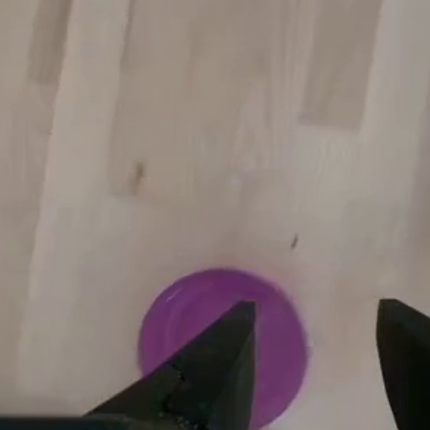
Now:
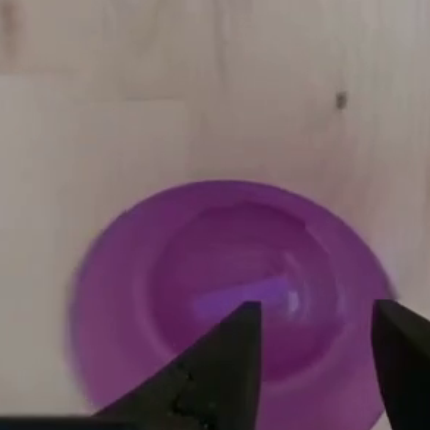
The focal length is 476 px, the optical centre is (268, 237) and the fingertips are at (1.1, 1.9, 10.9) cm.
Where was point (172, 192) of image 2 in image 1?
[201, 275]
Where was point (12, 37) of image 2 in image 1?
[139, 181]
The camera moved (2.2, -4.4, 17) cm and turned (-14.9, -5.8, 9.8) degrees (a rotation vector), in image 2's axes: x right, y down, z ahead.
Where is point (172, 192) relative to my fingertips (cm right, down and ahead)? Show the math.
In image 1: (201, 275)
Lens distortion: small
Without the rotation = (201, 275) rotated by (14.9, 5.8, -9.8) degrees = (246, 158)
Parallax in x = 246 - 172 = 74 px
Pixels from centre = 246 - 268 = -22 px
Depth = (focal length · move right - pixels from centre · move ahead) / parallax = (476 · 2.2 - (-22) · 17) / 74 = (1047.2 - (-374)) / 74 = 1421.2 / 74 = 19.2 cm
Right of the camera = (x - centre x) · depth / focal length = (172 - 268) · 19.2 / 476 = -3.9 cm
Down from the camera = (y - centre y) · depth / focal length = (192 - 237) · 19.2 / 476 = -1.8 cm
Offset = (right, down, depth) - fingertips = (-3.9, -1.8, 19.2) - (1.1, 1.9, 10.9) = (-5.0, -3.7, 8.3) cm
Is that point where the fingertips would close? no
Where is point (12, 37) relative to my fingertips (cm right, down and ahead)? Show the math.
In image 1: (139, 181)
Lens distortion: small
Without the rotation = (139, 181) rotated by (14.9, 5.8, -9.8) degrees = (165, 72)
Parallax in x = 165 - 12 = 153 px
Pixels from centre = 165 - 268 = -103 px
Depth = (focal length · move right - pixels from centre · move ahead) / parallax = (476 · 2.2 - (-103) · 17) / 153 = (1047.2 - (-1751)) / 153 = 2798.2 / 153 = 18.3 cm
Right of the camera ≈ -10.0 cm
Down from the camera ≈ -7.8 cm
Offset = (right, down, depth) - fingertips = (-10.0, -7.8, 18.3) - (1.1, 1.9, 10.9) = (-11.1, -9.7, 7.4) cm
Is that point where the fingertips would close? no
